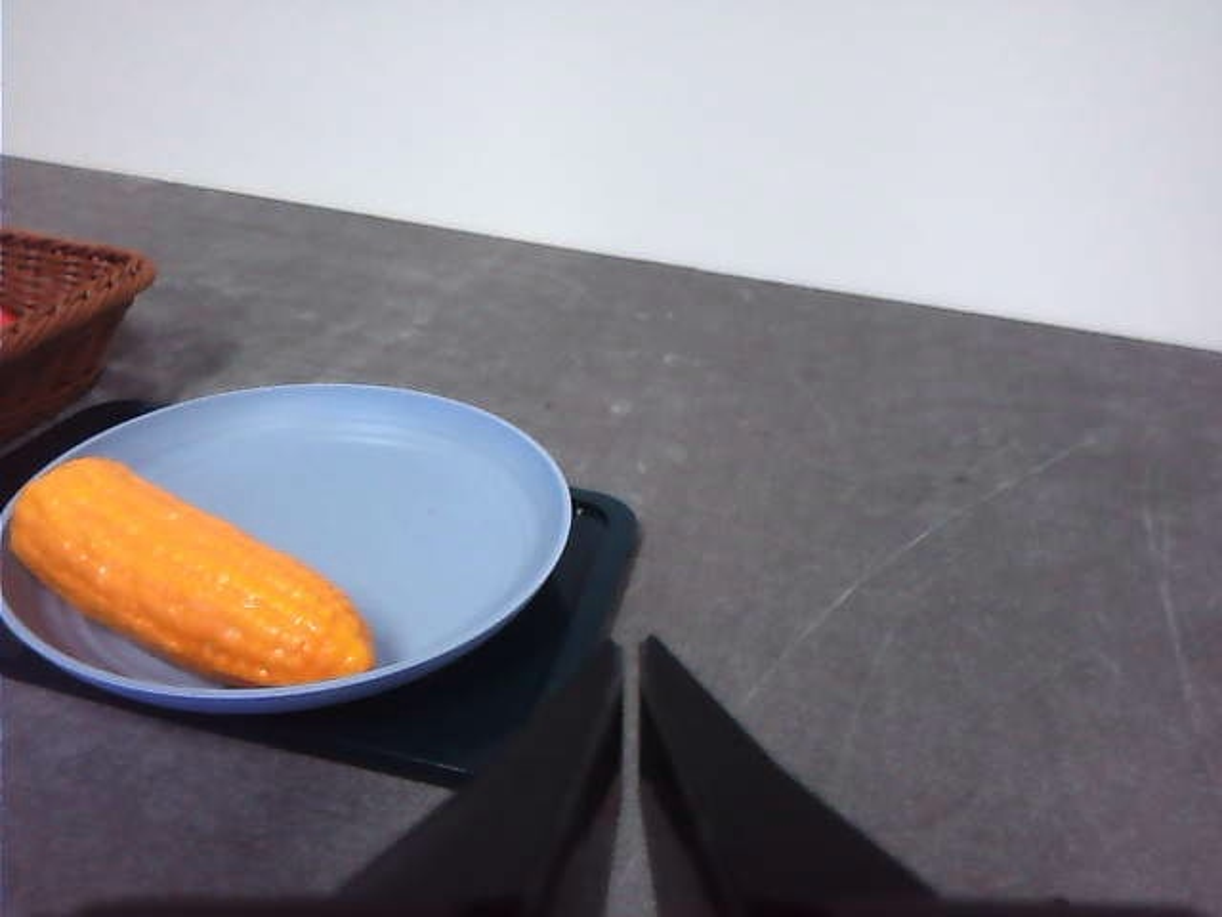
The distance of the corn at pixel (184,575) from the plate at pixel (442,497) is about 12 cm.
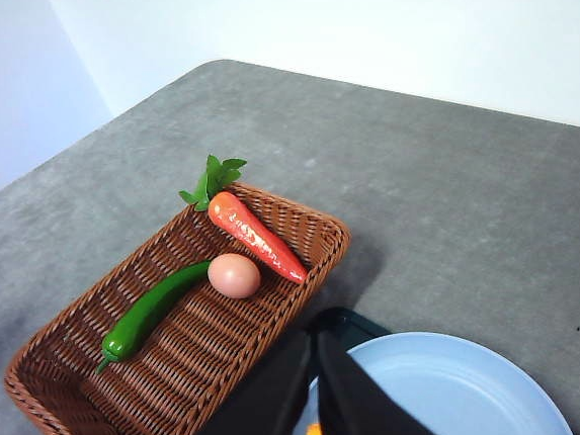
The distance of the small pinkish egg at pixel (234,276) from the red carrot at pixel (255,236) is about 5 cm.
